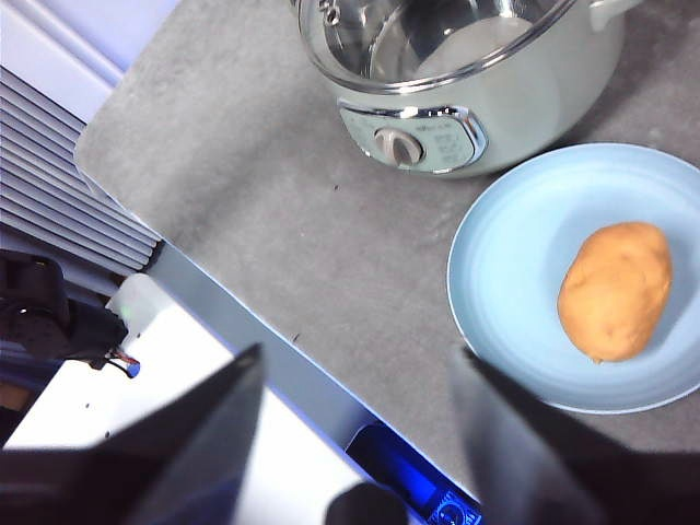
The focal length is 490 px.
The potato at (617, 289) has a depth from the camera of 12.0 inches.
